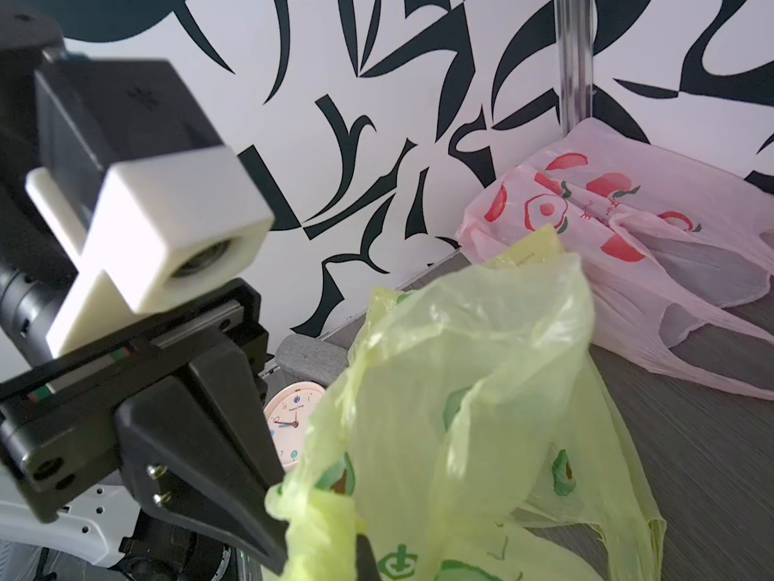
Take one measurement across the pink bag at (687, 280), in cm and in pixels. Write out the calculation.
True span ≈ 24.1 cm
Endpoints: (644, 367), (738, 179)
Span in pixels = √((738 − 644)² + (367 − 179)²) = 210 px
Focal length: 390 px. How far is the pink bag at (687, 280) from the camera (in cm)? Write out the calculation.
Distance = focal length × true span ÷ span in pixels = 390 × 24.1 ÷ 210 = 44.8 cm
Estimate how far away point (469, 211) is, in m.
0.614
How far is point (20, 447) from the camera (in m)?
0.110
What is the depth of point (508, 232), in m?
0.586
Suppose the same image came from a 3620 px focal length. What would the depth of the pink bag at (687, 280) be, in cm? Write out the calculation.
Distance = focal length × true span ÷ span in pixels = 3620 × 24.1 ÷ 210 = 415.4 cm
